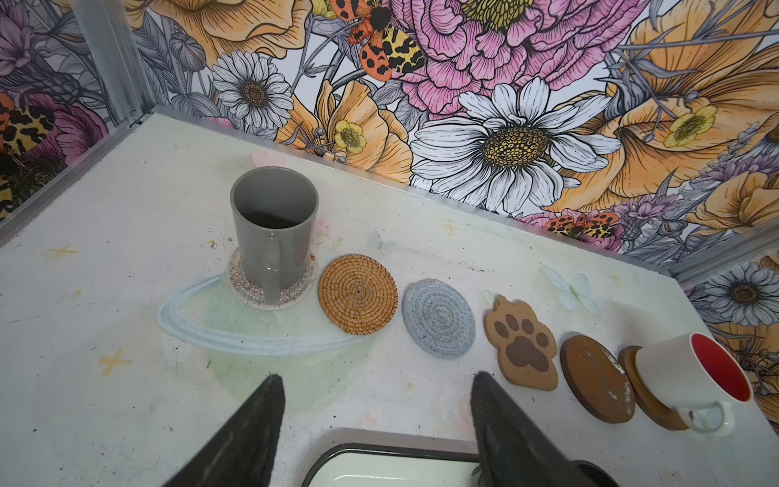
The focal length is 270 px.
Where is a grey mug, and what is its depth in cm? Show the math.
Location: (274, 198)
Edges: (268, 166), (289, 285)
Apparent size = √((289 - 268)² + (285 - 166)²) = 121 px
Physical size ≈ 12.8 cm
Distance = focal length × physical size / apparent size = 270 × 12.8 / 121 = 28.6 cm
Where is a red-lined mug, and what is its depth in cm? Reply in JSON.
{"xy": [693, 376], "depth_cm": 36.0}
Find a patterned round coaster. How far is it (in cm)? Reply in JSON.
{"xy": [439, 320], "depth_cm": 37.7}
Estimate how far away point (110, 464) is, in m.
0.219
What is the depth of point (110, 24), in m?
0.382
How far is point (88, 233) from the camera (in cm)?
31.1
